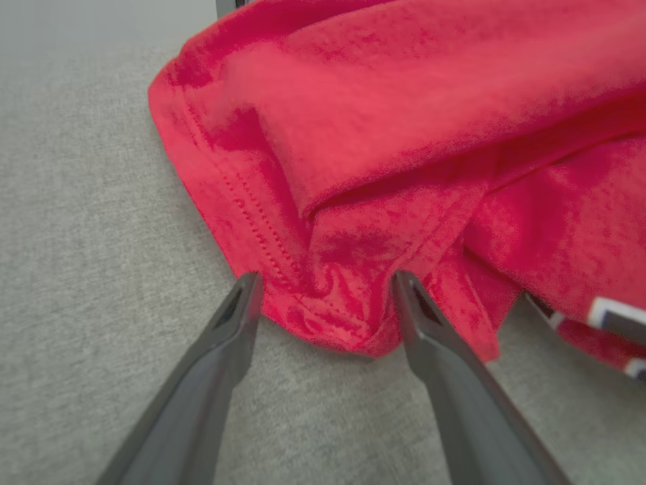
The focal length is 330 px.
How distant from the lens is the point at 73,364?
0.10 meters

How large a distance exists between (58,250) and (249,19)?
124mm

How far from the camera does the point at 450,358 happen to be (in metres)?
0.07

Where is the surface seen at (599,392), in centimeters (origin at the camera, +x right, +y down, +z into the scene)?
(10.3, 5.6, 11.3)

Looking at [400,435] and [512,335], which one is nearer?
[400,435]

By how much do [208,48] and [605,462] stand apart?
0.23 m

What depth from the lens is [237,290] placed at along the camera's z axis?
9.3 centimetres

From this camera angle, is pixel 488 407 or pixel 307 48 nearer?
pixel 488 407

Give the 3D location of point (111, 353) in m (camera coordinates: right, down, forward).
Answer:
(-0.064, 0.034, 0.099)

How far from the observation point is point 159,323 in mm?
107

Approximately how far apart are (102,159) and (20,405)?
10.3 cm

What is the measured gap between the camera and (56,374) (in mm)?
94

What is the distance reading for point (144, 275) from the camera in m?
0.12

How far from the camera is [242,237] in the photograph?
118mm

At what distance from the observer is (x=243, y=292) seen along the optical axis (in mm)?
91

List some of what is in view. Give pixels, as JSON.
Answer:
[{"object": "garment", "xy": [443, 135]}]

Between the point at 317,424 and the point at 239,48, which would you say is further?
the point at 239,48

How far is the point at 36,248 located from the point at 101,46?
16.3cm
